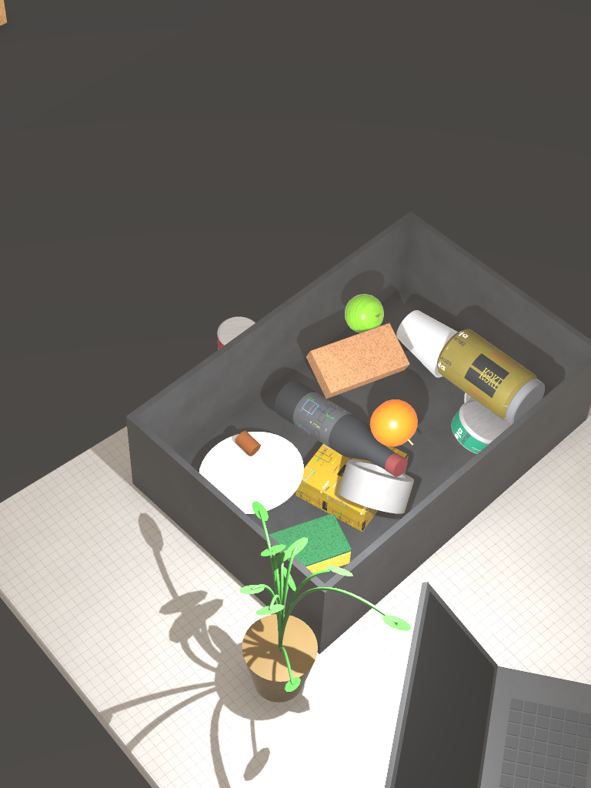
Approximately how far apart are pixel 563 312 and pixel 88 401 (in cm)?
115.3

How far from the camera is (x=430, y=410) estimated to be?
7.838 feet

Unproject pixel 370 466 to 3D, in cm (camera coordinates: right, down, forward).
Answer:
(11.0, 10.6, 220.6)

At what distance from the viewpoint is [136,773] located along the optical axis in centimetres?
288.0

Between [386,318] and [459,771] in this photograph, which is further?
[386,318]

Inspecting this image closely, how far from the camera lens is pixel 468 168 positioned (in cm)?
392.2

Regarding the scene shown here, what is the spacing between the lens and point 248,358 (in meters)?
2.303

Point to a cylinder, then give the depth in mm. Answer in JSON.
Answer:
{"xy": [248, 443], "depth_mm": 2274}

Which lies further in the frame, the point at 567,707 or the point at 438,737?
the point at 567,707

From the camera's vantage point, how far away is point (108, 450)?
2327 mm

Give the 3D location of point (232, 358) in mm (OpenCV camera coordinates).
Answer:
(-95, -54, 2262)

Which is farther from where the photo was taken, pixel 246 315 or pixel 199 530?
pixel 246 315

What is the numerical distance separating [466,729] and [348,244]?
1.936 metres

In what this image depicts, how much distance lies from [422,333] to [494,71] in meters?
1.968

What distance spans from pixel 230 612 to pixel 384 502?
272 mm

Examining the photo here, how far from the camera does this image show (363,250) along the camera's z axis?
236.9 centimetres

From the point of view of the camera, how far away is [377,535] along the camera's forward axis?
224.3cm

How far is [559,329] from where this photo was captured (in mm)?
2296

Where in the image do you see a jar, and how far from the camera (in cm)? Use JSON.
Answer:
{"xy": [489, 375], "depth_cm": 224.4}
